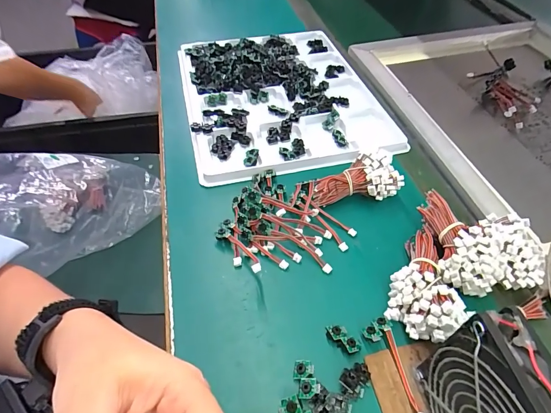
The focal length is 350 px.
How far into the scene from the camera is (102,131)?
0.925 metres

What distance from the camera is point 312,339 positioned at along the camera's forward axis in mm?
308

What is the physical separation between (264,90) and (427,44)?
34.7 cm

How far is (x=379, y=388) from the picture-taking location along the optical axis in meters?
0.278

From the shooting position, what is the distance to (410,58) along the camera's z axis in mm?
653

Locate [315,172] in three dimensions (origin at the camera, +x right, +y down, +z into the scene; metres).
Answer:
(0.054, -0.045, 0.458)

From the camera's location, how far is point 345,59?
2.099 feet

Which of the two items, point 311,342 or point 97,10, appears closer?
point 311,342

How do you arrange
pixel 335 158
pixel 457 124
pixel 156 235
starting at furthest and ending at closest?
pixel 156 235, pixel 457 124, pixel 335 158

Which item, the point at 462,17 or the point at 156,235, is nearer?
the point at 156,235

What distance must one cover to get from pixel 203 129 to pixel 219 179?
87 mm

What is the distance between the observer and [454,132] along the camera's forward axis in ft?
1.806

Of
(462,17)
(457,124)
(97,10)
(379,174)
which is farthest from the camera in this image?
(97,10)

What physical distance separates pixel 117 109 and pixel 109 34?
682mm

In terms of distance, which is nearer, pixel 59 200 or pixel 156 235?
pixel 59 200

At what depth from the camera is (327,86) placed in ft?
1.812

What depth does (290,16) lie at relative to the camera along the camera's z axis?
93.8cm

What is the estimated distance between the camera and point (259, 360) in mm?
300

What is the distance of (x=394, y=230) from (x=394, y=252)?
3.1 centimetres

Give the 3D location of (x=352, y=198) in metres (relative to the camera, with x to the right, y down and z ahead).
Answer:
(0.091, -0.009, 0.407)

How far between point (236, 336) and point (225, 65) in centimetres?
42.8

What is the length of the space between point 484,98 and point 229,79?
422 mm

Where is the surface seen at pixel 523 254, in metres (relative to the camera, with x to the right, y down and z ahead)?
(0.233, 0.045, 0.317)
